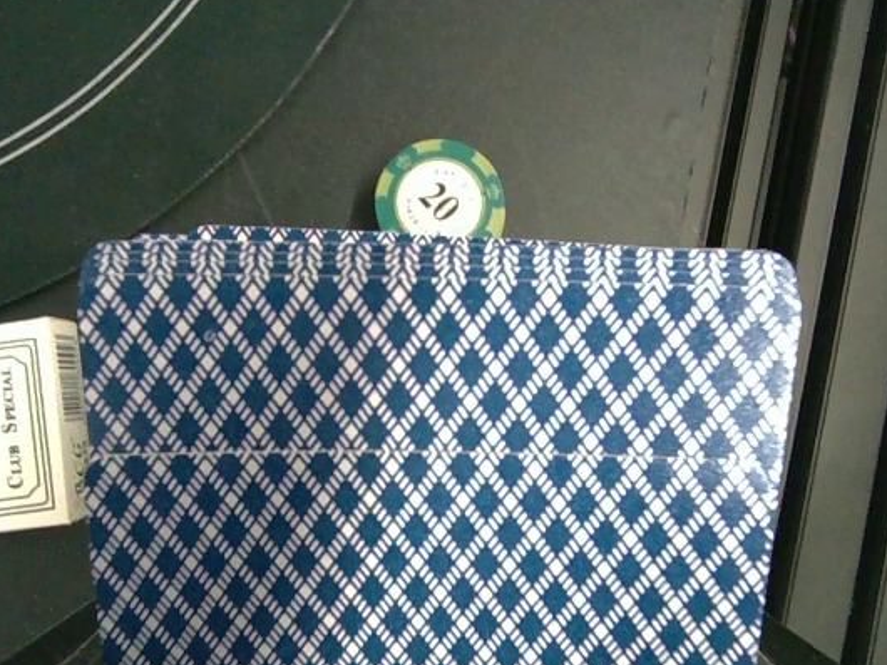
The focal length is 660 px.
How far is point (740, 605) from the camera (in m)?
0.070
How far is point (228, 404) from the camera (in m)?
0.065
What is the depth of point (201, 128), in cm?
22.3
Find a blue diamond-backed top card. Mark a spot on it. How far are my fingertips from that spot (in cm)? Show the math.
Where the fingertips would meet: at (417, 585), depth ≈ 9.6 cm
Blue diamond-backed top card: at (429, 496), depth ≈ 6.7 cm
Ahead = object depth − fingertip depth = 6.7 − 9.6 = -2.9 cm
Right of the fingertips ≈ 0.1 cm
Down from the fingertips ≈ -1.9 cm
Distance = √(ahead² + right² + down²) = √((-2.9)² + 0.1² + (-1.9)²) = 3.5 cm
